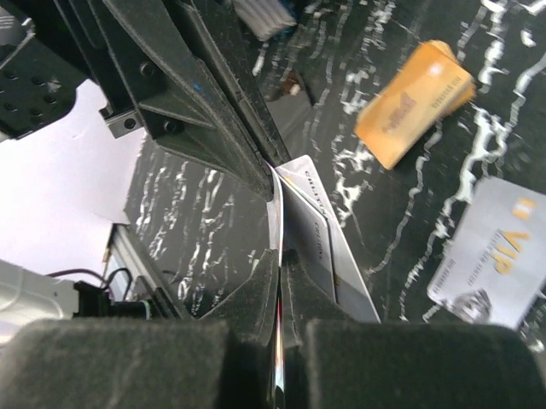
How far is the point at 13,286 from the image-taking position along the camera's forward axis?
0.432 metres

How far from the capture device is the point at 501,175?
226 millimetres

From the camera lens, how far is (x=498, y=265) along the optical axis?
8.32 inches

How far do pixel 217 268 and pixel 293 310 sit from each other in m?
0.402

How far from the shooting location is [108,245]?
86.2cm

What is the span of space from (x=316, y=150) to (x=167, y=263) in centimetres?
34.8

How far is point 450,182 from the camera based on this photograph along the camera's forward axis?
0.251 metres

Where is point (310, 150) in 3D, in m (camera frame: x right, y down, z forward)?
(0.038, -0.054, 0.373)

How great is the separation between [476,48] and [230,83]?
0.200m

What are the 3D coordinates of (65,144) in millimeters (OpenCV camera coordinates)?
(-409, -119, 739)

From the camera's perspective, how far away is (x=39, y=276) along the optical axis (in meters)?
0.474

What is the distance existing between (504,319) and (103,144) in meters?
0.774

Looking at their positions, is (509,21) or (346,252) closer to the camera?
(346,252)

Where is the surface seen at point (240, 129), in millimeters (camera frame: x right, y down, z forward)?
(-13, -29, 144)

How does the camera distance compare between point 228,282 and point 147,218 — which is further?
point 147,218

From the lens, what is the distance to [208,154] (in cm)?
17.7

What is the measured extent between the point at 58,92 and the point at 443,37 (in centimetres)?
27.2

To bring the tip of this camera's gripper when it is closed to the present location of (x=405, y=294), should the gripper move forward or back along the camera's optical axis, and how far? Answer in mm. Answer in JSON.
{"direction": "forward", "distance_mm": 115}

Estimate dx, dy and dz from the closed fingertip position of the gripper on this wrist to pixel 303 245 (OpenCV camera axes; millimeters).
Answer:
(9, -4, -2)

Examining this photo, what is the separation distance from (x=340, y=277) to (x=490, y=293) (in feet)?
0.431

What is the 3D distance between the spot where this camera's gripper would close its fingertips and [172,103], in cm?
8.5

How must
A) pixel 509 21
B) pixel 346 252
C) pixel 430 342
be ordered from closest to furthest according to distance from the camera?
pixel 430 342
pixel 346 252
pixel 509 21

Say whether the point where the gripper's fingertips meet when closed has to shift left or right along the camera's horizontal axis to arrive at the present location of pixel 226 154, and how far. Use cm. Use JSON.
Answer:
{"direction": "left", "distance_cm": 2.3}

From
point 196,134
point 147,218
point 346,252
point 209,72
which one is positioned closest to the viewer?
point 346,252

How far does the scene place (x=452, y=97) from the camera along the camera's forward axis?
0.251m

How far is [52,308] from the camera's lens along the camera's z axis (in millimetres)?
476

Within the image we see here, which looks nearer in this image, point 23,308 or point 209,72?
point 209,72
